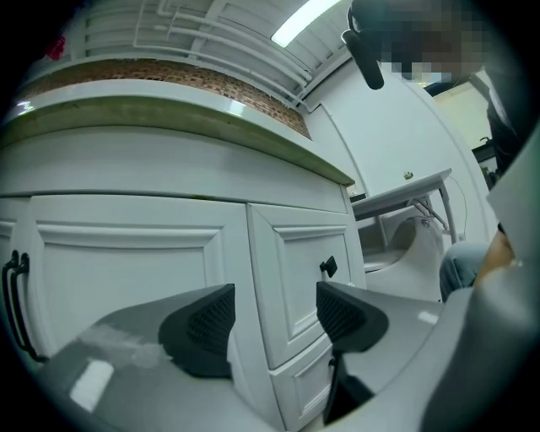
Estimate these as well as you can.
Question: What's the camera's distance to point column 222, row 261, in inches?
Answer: Roughly 4.8in from the viewpoint.

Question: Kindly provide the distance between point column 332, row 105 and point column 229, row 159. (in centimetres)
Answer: About 192.9cm, straight-line.

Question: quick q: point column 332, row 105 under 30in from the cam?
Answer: no

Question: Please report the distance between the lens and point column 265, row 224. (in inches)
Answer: Roughly 6.3in from the viewpoint.

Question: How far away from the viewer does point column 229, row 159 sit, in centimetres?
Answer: 15.9cm, roughly.

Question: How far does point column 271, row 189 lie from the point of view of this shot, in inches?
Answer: Estimated at 7.3in.

